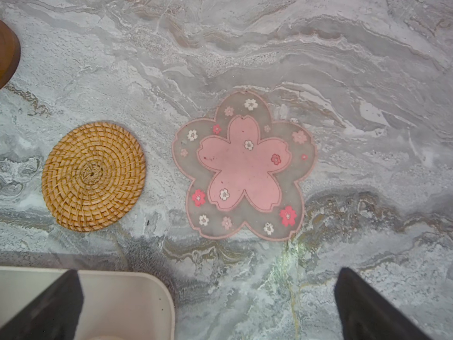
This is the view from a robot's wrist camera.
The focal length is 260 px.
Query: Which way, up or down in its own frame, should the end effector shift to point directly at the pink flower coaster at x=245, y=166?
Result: It's down.
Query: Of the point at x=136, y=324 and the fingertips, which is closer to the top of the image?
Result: The fingertips are closer to the top edge than the point at x=136, y=324.
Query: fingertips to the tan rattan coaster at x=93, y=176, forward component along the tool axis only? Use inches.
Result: About 6.5 inches along the axis.
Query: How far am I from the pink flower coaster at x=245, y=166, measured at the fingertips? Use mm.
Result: Close to 190 millimeters.
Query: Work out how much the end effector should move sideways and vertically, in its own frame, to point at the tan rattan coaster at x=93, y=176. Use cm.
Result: It's 11.5 centimeters to the left and 7.1 centimeters down in the gripper's frame.
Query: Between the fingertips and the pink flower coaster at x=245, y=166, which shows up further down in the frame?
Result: In the frame, the fingertips appear further down.
